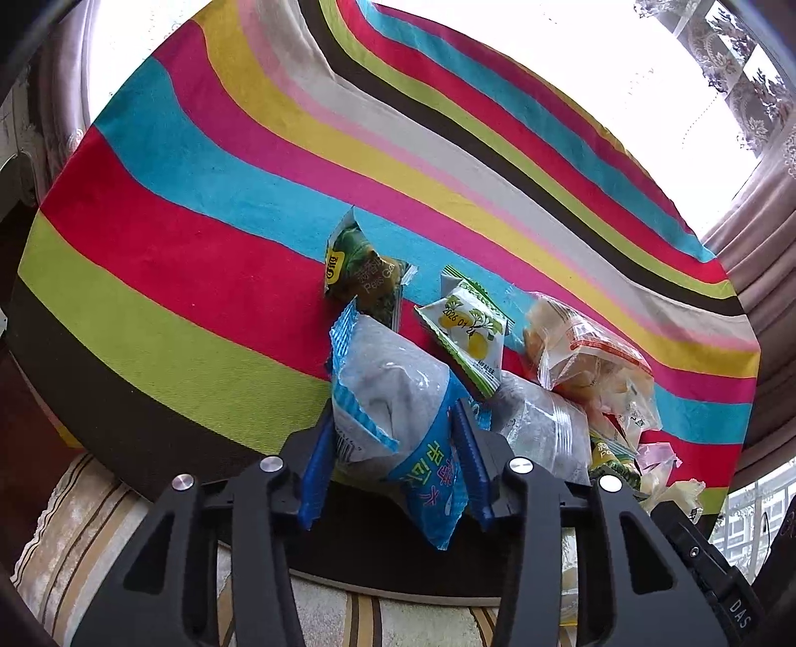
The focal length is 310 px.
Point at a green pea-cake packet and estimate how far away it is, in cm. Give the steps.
Pixel: (362, 274)
Edges: (327, 246), (402, 283)
Apparent size = √((402 − 327)² + (283 − 246)²) = 84 px
True size ≈ 4.2 cm
Distance = focal length × true size / apparent size = 310 × 4.2 / 84 = 15.5 cm
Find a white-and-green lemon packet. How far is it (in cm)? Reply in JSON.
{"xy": [467, 328], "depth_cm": 15.2}
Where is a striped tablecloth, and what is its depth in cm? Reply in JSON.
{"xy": [198, 248], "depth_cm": 14.7}
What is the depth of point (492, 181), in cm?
30.5
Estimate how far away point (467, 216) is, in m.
0.260
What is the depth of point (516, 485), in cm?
7.1
